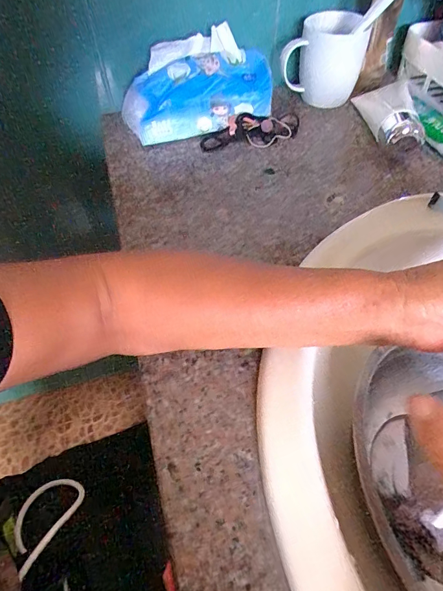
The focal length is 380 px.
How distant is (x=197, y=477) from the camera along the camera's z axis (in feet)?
0.853

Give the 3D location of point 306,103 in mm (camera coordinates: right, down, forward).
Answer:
(122, -276, 542)

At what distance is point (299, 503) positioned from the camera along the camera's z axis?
244 mm

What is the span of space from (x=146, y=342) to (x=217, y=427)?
0.083 meters

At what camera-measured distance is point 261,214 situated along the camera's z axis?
0.419 meters

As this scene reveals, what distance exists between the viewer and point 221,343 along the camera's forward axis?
28.3 centimetres

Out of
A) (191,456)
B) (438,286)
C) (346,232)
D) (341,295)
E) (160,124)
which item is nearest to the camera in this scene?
(438,286)

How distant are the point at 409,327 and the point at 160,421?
0.187 metres

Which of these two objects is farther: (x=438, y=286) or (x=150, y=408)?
(x=150, y=408)

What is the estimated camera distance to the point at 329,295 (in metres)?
0.242

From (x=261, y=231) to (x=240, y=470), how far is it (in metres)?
0.239

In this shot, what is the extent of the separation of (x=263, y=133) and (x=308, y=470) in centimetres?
41.5

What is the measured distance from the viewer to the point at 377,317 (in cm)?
23.4

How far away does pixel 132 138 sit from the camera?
0.496 meters

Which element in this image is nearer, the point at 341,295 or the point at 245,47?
the point at 341,295

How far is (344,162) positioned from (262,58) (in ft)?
0.594

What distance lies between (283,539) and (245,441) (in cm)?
6.4

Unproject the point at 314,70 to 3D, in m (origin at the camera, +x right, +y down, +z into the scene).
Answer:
(0.127, -0.307, 0.514)

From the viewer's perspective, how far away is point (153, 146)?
0.494m

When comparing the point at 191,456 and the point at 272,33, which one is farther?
the point at 272,33

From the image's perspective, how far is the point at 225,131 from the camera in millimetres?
503

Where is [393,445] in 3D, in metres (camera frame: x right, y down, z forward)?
(0.164, 0.143, 0.359)

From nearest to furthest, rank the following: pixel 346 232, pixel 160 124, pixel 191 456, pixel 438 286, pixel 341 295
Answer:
1. pixel 438 286
2. pixel 341 295
3. pixel 191 456
4. pixel 346 232
5. pixel 160 124
